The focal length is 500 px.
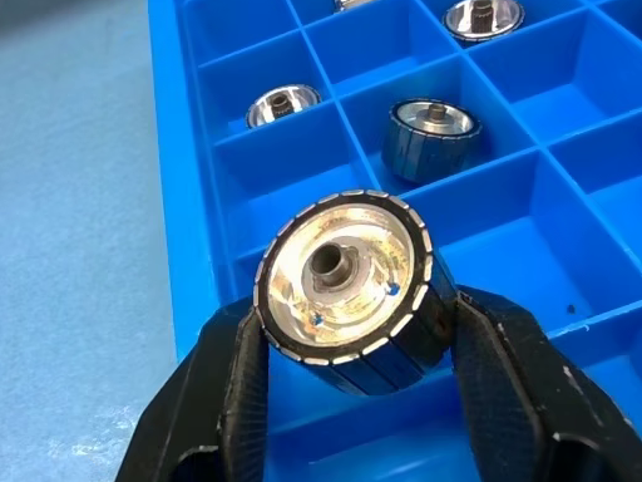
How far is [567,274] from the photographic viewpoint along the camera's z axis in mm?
157

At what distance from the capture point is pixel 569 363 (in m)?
0.072

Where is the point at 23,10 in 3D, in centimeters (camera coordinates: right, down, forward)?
(-21.9, -17.0, 35.2)

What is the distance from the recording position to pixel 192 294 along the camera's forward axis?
0.418 ft

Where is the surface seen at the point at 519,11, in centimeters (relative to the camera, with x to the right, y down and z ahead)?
(8.2, -9.5, 20.2)

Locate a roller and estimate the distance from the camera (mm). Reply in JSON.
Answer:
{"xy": [350, 290], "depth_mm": 95}

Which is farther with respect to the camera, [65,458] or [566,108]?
[566,108]

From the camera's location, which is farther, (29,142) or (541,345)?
(29,142)

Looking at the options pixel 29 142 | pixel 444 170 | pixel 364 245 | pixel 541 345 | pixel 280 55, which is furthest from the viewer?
pixel 29 142

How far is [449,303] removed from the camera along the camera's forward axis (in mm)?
98

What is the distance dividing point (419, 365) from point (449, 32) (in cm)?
16.2

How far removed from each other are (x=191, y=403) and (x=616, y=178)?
0.163m

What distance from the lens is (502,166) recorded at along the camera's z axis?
5.95 inches

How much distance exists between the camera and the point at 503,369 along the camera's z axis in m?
0.073

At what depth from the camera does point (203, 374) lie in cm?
7.5

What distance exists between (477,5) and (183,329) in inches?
7.06

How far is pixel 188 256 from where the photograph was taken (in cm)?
13.4

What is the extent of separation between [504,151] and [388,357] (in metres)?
0.110
